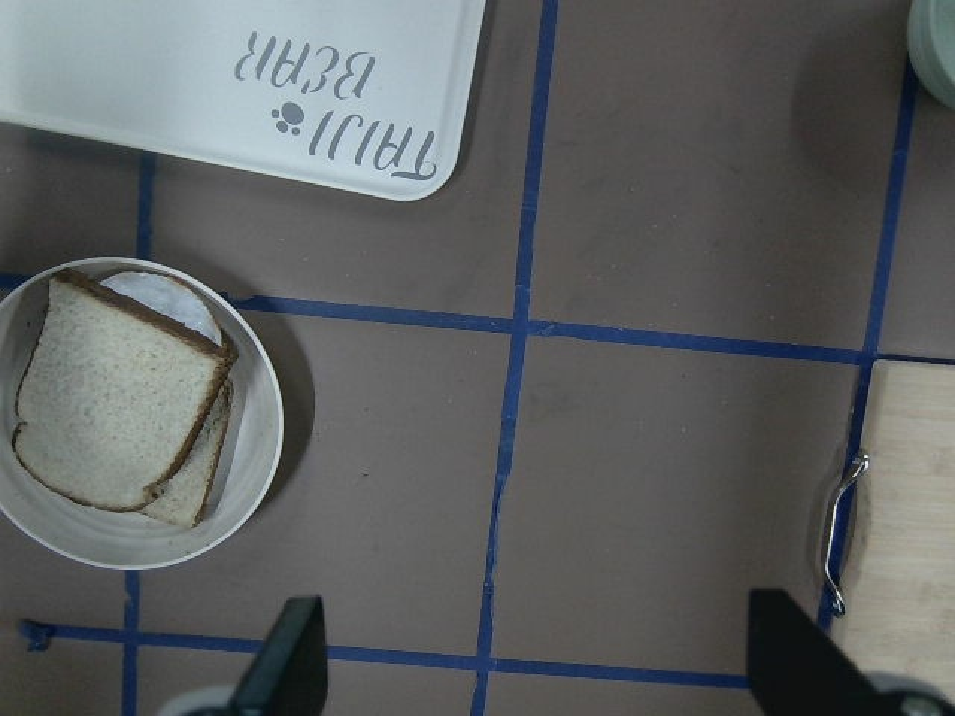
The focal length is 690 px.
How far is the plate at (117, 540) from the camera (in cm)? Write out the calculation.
True span ≈ 19.8 cm
Edges: (141, 260), (141, 569)
Span in pixels = 569 - 260 = 309 px
Distance from the camera = focal length · true span / span in pixels = 690 · 19.8 / 309 = 44.2 cm
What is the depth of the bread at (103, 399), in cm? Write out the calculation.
True span ≈ 10.5 cm
Edges: (29, 364), (192, 442)
Span in pixels = √((192 - 29)² + (442 - 364)²) = 181 px
Distance from the camera = focal length · true span / span in pixels = 690 · 10.5 / 181 = 40.0 cm
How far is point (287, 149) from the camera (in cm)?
43.8
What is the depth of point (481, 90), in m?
0.438
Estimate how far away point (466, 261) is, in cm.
45.2
